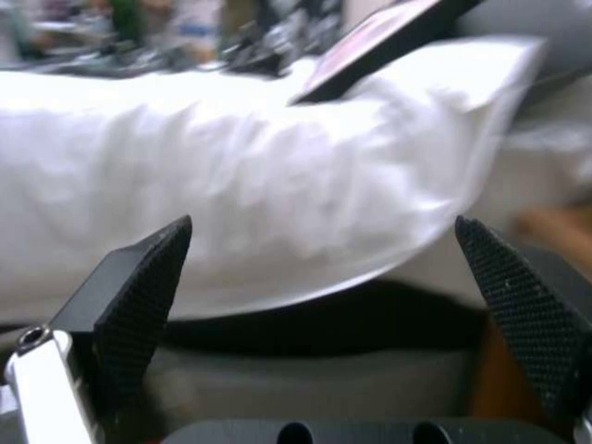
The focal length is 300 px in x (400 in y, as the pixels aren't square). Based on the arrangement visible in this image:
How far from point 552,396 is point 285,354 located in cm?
56.1

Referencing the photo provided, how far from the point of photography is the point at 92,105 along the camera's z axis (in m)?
0.451

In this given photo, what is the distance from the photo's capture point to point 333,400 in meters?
0.628

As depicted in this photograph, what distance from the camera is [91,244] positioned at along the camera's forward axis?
475mm

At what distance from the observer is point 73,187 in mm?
457

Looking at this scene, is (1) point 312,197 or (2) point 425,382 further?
(2) point 425,382

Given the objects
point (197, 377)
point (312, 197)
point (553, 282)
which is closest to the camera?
point (553, 282)

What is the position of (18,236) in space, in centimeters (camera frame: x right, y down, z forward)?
(-42.3, 2.0, 45.3)

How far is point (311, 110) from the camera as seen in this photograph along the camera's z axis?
1.504ft

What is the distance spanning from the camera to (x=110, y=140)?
17.58 inches

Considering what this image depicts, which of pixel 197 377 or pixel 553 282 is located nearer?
pixel 553 282

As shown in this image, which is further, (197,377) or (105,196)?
(197,377)

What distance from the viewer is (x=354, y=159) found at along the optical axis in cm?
42.6

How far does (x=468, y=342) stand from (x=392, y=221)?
372 mm

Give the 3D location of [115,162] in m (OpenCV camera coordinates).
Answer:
(-0.273, -0.063, 0.449)

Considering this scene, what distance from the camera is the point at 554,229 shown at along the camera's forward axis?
431mm

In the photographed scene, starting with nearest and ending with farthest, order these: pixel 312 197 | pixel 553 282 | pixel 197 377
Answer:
pixel 553 282
pixel 312 197
pixel 197 377

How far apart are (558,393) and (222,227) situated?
1.328 feet

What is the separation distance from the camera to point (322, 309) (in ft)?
1.839

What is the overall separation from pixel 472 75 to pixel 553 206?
248mm

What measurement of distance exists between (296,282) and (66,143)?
0.380 metres

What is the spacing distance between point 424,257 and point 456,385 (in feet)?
1.079

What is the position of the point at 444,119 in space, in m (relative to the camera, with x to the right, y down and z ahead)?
(0.192, -0.098, 0.393)
